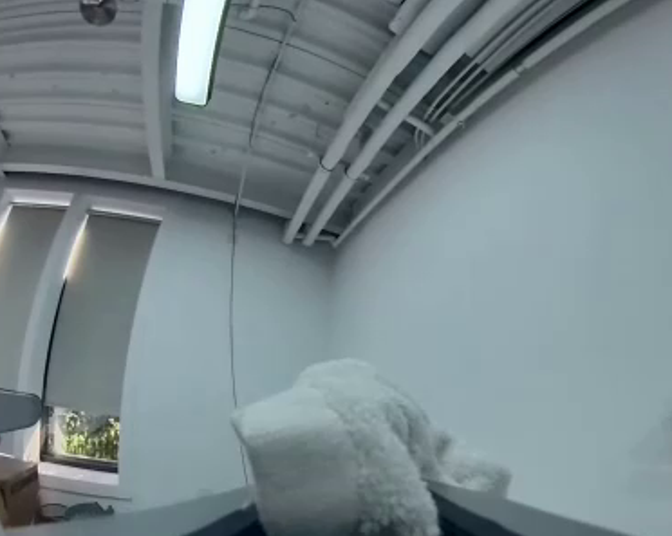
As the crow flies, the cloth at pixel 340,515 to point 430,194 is 1580 millimeters.
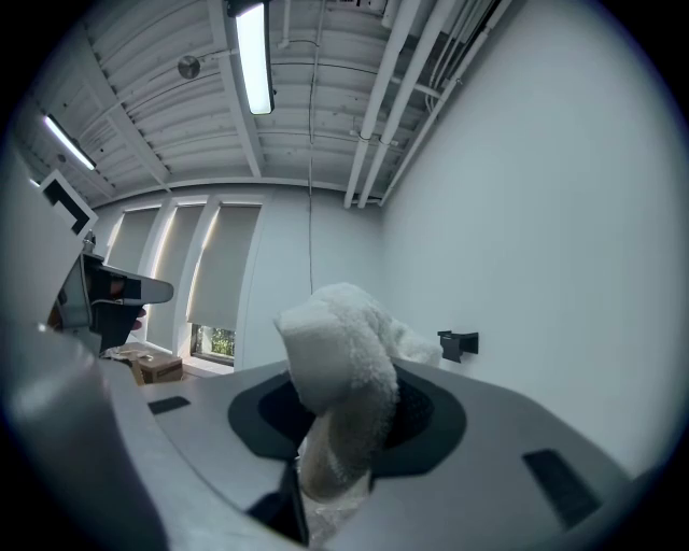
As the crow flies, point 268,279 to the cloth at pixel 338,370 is 1763 millimeters.
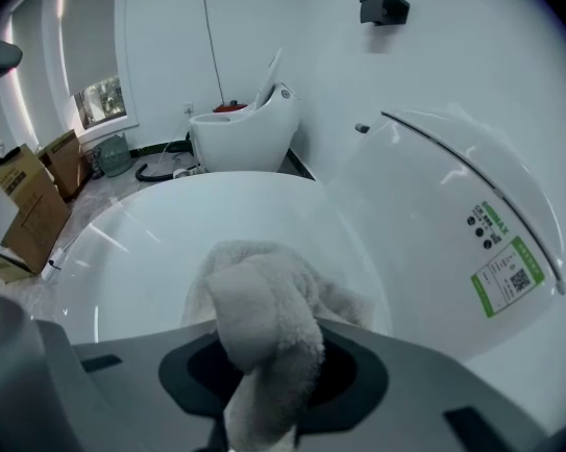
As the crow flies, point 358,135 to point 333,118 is 236 millimeters.
